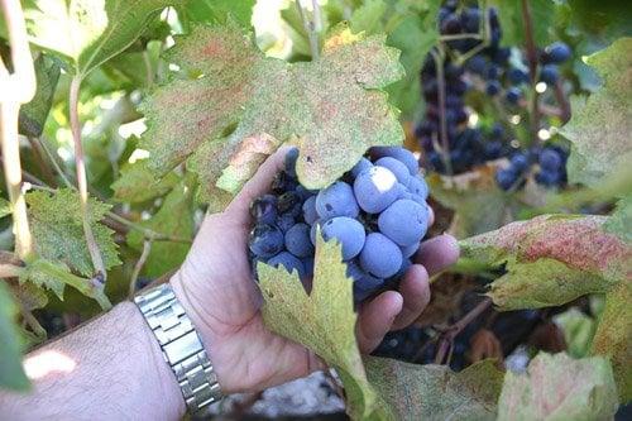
Please tell me how long the wristwatch at (180,347) is. My estimate is 2.6 inches.
How long is the twig at (82,182) please? Around 3.8 inches, longest side.
Determine whether the single grape at (405,221) is narrower than 2.2 inches. Yes or no? yes
